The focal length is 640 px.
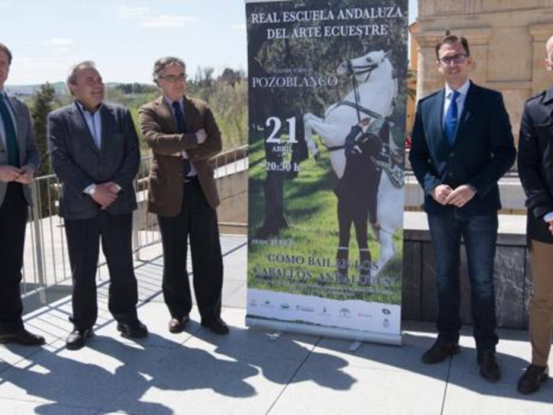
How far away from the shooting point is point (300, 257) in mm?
4516

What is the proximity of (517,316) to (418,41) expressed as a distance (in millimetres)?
23488

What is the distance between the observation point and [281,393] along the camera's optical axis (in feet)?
12.0

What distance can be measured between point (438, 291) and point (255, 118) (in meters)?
1.72

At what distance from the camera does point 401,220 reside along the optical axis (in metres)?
4.19

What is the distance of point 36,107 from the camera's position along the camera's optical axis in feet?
106

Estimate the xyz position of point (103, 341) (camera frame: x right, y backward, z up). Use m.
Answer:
(-1.24, -4.58, -0.96)

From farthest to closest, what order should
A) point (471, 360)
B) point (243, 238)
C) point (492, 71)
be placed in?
point (492, 71) → point (243, 238) → point (471, 360)

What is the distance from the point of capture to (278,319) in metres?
4.66

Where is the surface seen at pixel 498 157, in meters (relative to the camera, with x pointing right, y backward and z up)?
(1.30, -3.68, 0.29)

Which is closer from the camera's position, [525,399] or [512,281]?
[525,399]

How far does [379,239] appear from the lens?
4.26 metres

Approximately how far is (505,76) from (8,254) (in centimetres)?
2503

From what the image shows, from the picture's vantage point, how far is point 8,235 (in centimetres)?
428

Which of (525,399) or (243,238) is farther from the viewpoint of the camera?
(243,238)

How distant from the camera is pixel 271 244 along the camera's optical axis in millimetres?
4605

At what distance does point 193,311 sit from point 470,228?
2448 millimetres

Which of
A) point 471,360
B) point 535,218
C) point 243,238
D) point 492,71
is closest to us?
point 535,218

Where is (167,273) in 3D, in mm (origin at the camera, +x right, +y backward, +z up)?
(-809, -4760, -489)

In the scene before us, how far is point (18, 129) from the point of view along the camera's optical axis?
4240mm

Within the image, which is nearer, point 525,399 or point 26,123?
point 525,399

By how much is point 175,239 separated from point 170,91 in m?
1.07

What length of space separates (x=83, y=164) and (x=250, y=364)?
1731 mm
